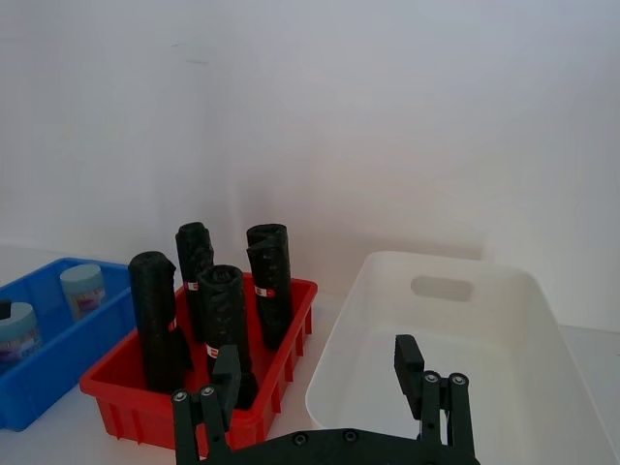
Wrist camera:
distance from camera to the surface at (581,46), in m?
0.407
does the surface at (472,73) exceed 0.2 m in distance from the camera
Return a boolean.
True
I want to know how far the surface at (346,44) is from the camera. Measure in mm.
475
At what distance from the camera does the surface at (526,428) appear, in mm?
363
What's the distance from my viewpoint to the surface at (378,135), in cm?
50.7
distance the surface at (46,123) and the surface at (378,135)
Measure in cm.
56.3
